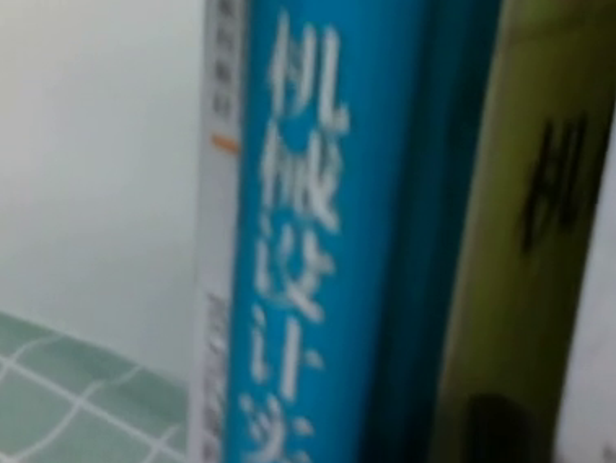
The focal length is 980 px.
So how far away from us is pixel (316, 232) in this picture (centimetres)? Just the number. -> 9.0
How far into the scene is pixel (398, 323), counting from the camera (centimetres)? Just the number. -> 9.8
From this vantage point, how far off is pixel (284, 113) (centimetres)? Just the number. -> 8.7
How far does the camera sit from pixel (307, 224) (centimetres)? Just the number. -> 9.0
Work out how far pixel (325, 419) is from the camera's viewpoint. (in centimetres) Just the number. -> 9.7
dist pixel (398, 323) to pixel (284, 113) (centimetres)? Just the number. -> 2.5
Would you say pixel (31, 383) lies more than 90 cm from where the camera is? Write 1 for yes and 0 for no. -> 0
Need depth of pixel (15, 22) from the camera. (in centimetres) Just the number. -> 40.0
